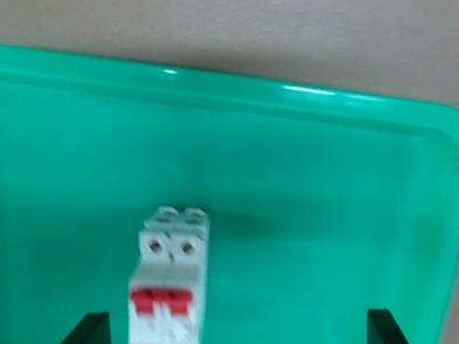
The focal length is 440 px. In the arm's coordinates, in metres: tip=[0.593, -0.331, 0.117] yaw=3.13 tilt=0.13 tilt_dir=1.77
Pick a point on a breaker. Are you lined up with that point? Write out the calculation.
Breaker: pixel (166, 301)
Where the gripper would land: (243, 207)
Offset right in the picture ≈ -0.039 m
Offset up in the picture ≈ -0.025 m
Picture right, in the arm's axes = (cos(yaw), sin(yaw)) = (cos(3.13), sin(3.13)) = (-1.000, 0.012)
Picture up, in the arm's axes = (-sin(yaw), cos(yaw)) = (-0.012, -1.000)
Move = offset right × picture right + offset up × picture up = -0.039 × (-1.000, 0.012) + (-0.025) × (-0.012, -1.000) = (0.039, 0.025) m
Goal = tip + move = (0.593, -0.331) + (0.039, 0.025) = (0.632, -0.306) m
Length of the move = √(0.039² + 0.025²) = 0.046 m
Lined up (within 0.02 m)? 0.046 ≥ 0.02, so no
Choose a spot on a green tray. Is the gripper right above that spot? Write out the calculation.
Green tray: pixel (338, 194)
Where the gripper would land: (243, 207)
Offset right in the picture ≈ 0.061 m
Offset up in the picture ≈ 0.008 m
Picture right, in the arm's axes = (cos(yaw), sin(yaw)) = (cos(3.13), sin(3.13)) = (-1.000, 0.012)
Picture up, in the arm's axes = (-sin(yaw), cos(yaw)) = (-0.012, -1.000)
Move = offset right × picture right + offset up × picture up = 0.061 × (-1.000, 0.012) + 0.008 × (-0.012, -1.000) = (-0.061, -0.007) m
Goal = tip + move = (0.593, -0.331) + (-0.061, -0.007) = (0.532, -0.338) m
Length of the move = √((-0.061)² + (-0.007)²) = 0.061 m
Lined up (within 0.02 m)? 0.061 ≥ 0.02, so no
